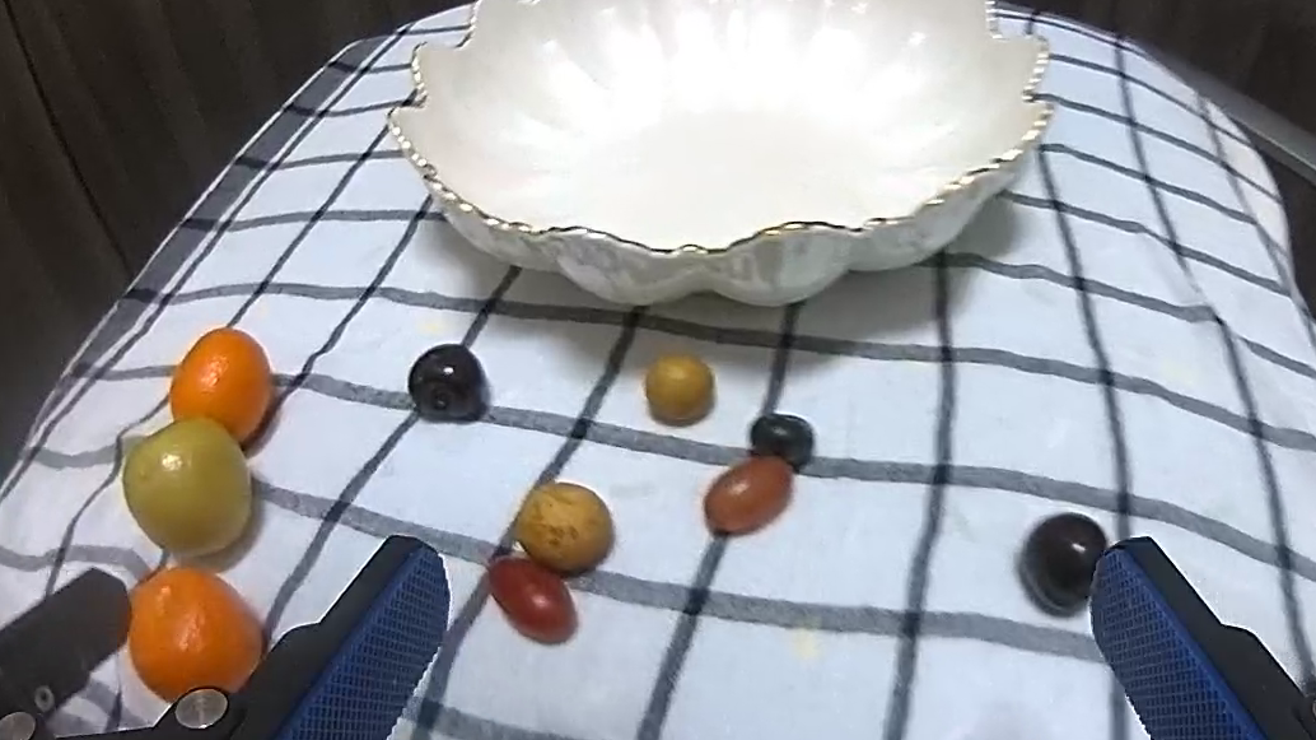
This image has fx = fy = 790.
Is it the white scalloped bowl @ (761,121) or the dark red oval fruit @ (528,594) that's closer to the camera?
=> The dark red oval fruit
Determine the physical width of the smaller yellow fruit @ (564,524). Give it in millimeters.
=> 28 mm
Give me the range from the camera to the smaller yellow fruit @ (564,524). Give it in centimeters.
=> 20.9 cm
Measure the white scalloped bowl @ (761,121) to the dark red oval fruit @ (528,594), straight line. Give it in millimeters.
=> 267 mm
